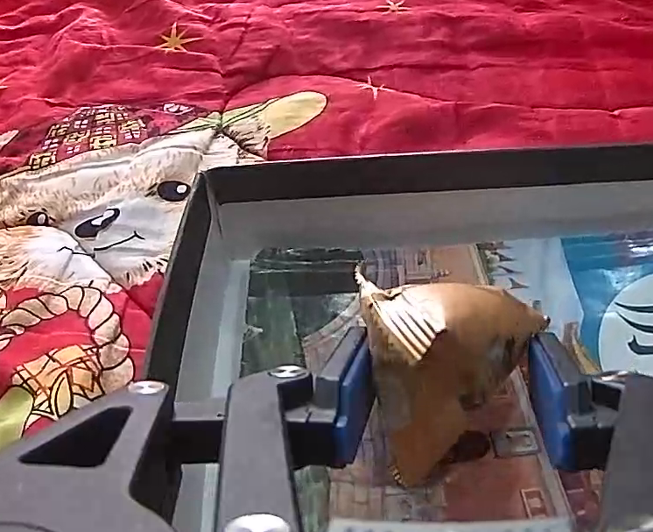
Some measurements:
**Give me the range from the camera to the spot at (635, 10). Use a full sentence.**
The estimated depth of the spot at (635, 10) from the camera is 362 mm.

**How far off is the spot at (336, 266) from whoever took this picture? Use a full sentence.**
The distance from the camera to the spot at (336, 266) is 218 mm.

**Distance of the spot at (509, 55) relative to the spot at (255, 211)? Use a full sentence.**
The straight-line distance between the spot at (255, 211) and the spot at (509, 55) is 191 mm.

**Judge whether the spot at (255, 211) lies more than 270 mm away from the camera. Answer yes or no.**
no

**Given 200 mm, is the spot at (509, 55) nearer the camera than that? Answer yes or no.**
no

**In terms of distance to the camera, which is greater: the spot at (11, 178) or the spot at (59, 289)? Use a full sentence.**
Out of the spot at (11, 178) and the spot at (59, 289), the one further from the camera is the spot at (11, 178).

